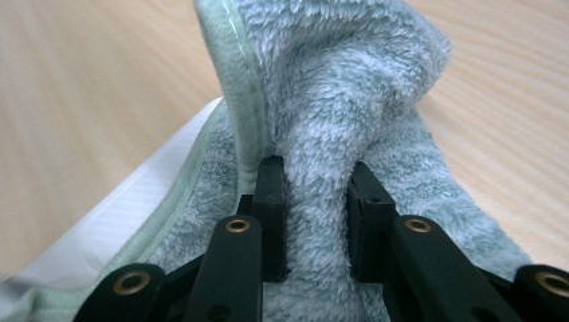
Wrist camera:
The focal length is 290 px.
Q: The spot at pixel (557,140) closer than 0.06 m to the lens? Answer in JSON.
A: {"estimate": false}
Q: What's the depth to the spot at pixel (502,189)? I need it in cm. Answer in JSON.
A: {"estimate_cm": 13.4}
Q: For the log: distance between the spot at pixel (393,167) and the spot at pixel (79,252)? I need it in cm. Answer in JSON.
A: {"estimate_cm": 14.1}
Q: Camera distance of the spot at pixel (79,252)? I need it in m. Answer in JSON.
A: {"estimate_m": 0.131}
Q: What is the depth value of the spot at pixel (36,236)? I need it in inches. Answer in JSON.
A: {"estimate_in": 5.4}
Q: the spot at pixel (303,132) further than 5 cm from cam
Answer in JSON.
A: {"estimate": true}
